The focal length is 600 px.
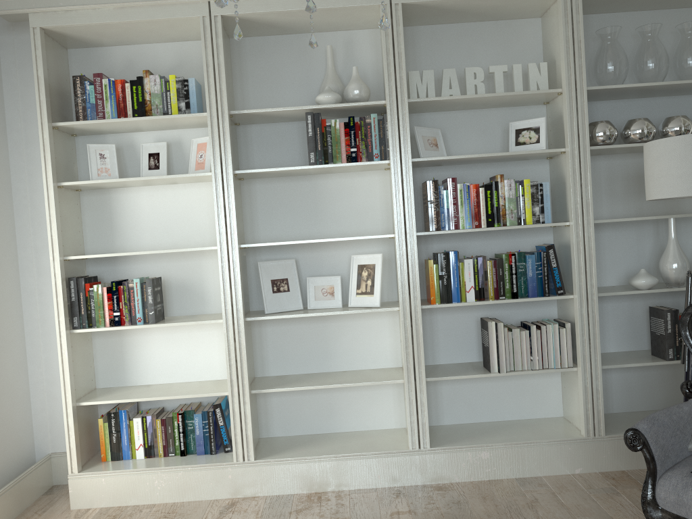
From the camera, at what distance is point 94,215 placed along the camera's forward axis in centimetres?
363

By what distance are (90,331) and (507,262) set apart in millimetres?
2358

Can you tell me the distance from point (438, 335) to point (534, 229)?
87 cm

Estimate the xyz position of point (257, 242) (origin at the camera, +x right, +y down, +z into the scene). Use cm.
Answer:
(-54, -10, 364)

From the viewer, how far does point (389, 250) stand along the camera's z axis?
365 centimetres

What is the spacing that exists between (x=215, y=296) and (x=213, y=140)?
0.96 meters

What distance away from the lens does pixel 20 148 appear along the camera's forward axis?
11.8ft

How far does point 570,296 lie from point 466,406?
93cm

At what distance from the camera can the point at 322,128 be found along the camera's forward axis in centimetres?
330

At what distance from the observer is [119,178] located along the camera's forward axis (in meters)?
3.62

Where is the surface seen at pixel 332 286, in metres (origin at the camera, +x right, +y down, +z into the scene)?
(-0.08, 0.16, 3.54)

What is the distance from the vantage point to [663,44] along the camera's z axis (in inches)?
135

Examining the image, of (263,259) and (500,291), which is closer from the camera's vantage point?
(500,291)

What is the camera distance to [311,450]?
3406 mm

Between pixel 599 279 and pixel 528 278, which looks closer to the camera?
pixel 528 278

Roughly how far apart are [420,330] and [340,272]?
2.15 ft

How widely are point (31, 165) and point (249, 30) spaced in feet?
5.05

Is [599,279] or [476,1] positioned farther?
[599,279]

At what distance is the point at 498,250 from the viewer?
3.65 m

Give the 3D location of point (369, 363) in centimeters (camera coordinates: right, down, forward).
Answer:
(14, 64, 367)

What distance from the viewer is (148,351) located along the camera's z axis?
366 cm
